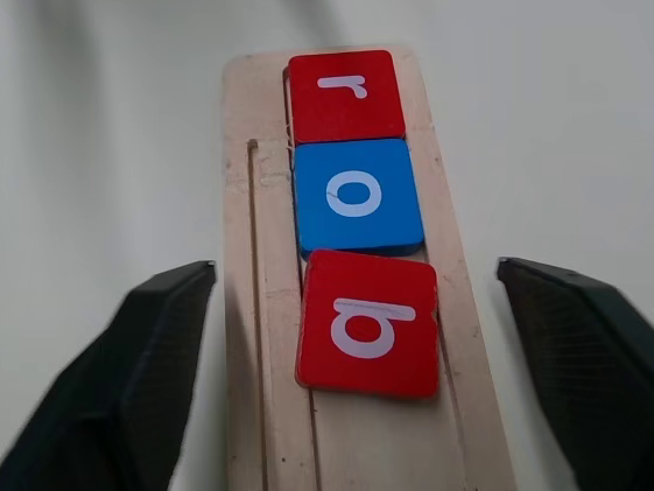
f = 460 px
Prompt: How far is the surface at (434, 392) from the wooden tray @ (354, 442)? Answer in centimetres.
Response: approx. 2.0 centimetres

Prompt: What's the camera's distance to the wooden tray @ (354, 442)? Answer in centimetres.
Response: approx. 9.7 centimetres

Prompt: How far is it from the surface at (493, 357) over to the surface at (568, 346)? Answer in centimetres.
Response: approx. 3.0 centimetres

Prompt: Which one is less deep in the scene, the surface at (244, 337) or the surface at (188, 325)?
Response: the surface at (188, 325)

Prompt: Quick one: depth of the surface at (233, 160)? Answer in centimetres.
Response: approx. 12.6 centimetres

Prompt: what is distance of the surface at (434, 392) to the camera
Answer in centimetres.
Response: approx. 9.7 centimetres

Prompt: Find out if the surface at (493, 357) is farther than 30 centimetres from the camera
Answer yes or no.
Response: no

